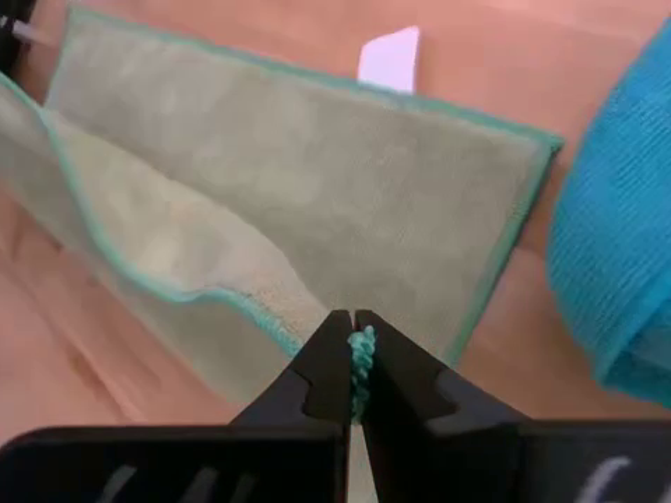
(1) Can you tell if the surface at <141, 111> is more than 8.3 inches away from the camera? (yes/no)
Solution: yes
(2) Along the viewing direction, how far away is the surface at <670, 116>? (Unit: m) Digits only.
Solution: 0.144
